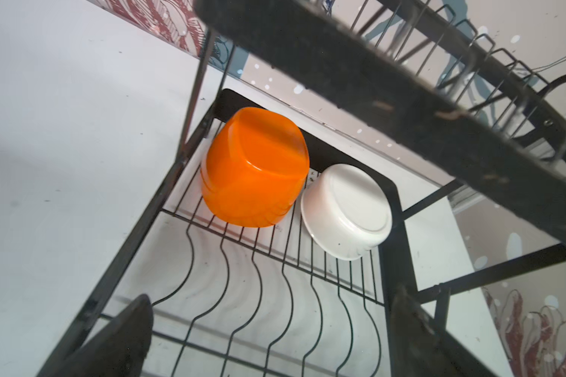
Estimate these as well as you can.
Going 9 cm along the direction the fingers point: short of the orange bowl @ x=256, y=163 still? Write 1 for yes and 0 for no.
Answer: 1
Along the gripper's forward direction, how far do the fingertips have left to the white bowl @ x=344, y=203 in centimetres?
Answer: 17.5 cm.
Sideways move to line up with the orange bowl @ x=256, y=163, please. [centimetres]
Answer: Left: 1.3 cm.
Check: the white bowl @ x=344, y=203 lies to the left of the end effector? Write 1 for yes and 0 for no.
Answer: 0
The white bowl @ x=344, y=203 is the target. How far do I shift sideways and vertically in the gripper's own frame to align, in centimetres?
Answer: Right: 8.3 cm / down: 8.2 cm.
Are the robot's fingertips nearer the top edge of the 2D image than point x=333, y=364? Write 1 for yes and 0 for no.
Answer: 1.
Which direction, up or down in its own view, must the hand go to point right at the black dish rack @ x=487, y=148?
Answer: Up.
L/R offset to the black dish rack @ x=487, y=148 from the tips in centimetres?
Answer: Right: 6.4 cm.
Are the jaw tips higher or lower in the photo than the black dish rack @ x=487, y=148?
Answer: Lower.
